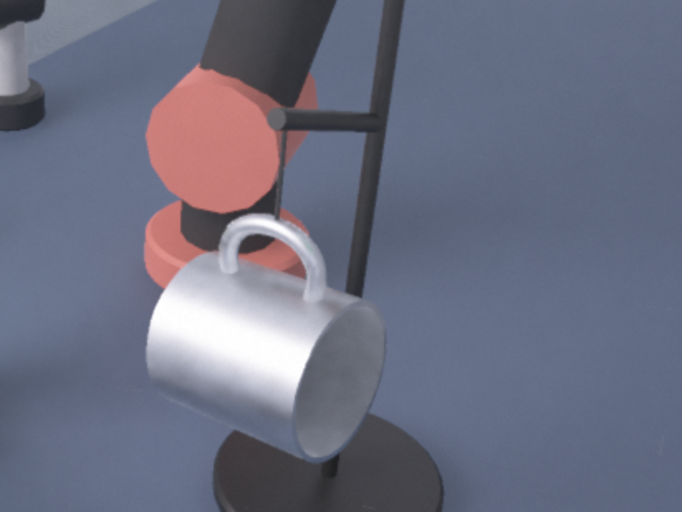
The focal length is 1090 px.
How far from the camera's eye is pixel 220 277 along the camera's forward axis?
0.556 m

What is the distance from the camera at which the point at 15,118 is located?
1.120 m

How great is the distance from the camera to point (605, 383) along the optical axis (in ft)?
2.804

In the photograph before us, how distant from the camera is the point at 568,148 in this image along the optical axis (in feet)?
4.064

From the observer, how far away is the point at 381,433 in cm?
74.9

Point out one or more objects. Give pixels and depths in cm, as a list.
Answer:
- mug (264, 343): 52.4 cm

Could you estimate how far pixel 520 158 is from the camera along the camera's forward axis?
1.202 meters

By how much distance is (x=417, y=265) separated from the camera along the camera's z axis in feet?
3.211
